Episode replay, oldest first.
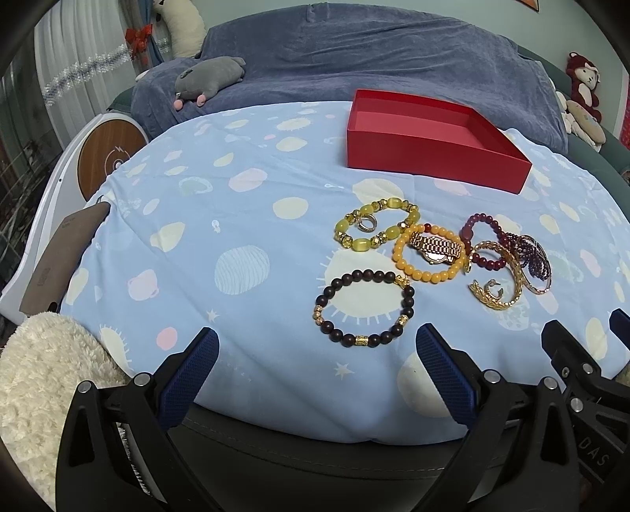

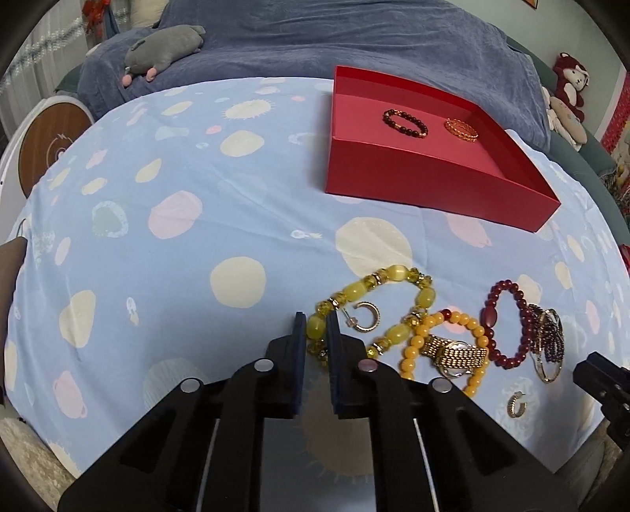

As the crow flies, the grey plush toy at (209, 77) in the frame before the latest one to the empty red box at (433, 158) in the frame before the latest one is 1.166m.
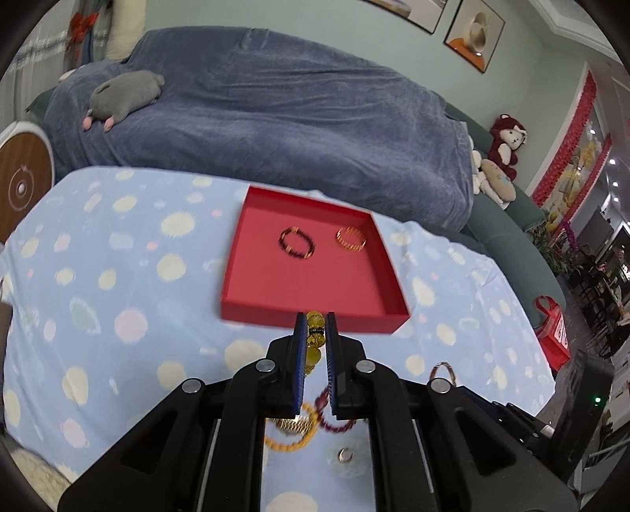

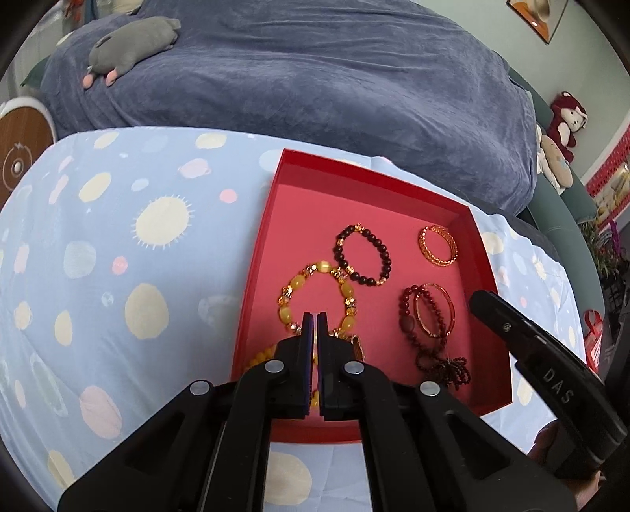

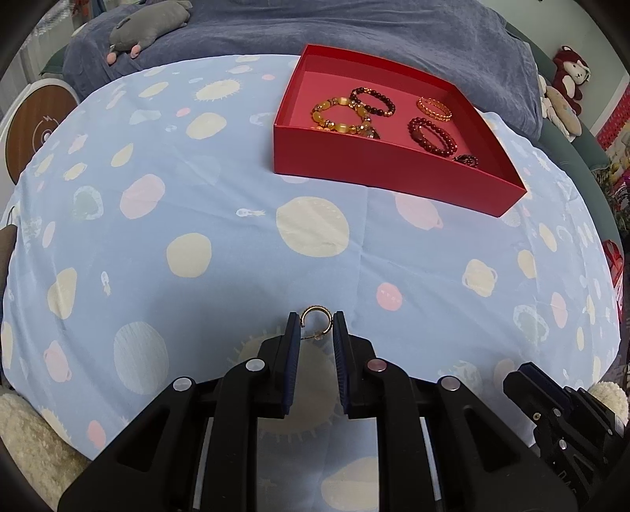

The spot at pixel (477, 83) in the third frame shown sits 1.354m from the camera.
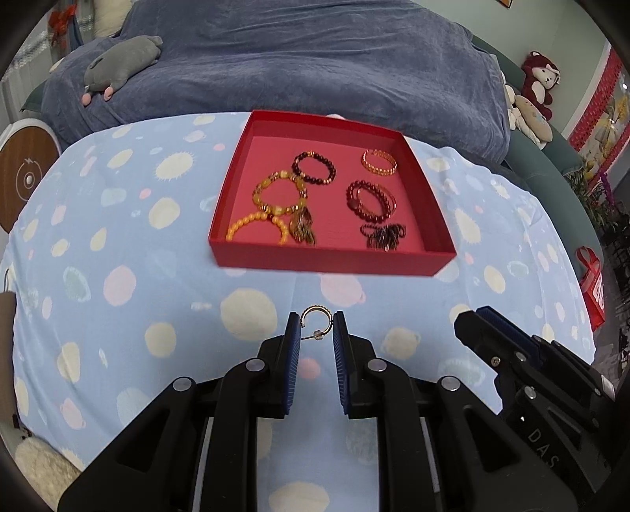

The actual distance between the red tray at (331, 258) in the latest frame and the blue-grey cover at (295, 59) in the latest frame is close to 0.980m.
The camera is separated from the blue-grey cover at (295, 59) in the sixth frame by 0.757m.
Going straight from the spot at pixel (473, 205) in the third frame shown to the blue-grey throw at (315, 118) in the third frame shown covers 1.056m.
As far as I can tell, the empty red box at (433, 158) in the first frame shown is 0.235m from the camera.
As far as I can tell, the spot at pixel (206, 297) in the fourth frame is 0.184m from the camera.
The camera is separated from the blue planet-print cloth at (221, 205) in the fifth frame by 0.171m.
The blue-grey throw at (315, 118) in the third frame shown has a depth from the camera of 1.084m.
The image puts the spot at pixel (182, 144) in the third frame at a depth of 0.747m.
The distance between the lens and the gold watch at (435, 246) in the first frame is 0.177m.
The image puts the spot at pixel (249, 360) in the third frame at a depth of 0.250m.
